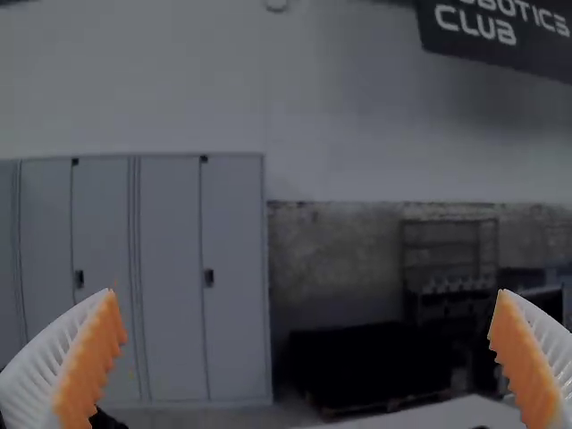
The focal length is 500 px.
> Point (465, 172) — depth? (in cm)
I'd say 474 centimetres.
> Of the two, point (182, 182) and point (369, 83), which one is farther back?
Point (369, 83) sits farther back.
> Find the depth of point (2, 225). (in cm)
310 centimetres from the camera.
> How far is point (281, 392) from me, looking through this camera? (in cm)
About 397 centimetres.
> Work out how far point (12, 104) is from the camera's viewpoint. (in cm)
About 338 centimetres from the camera.
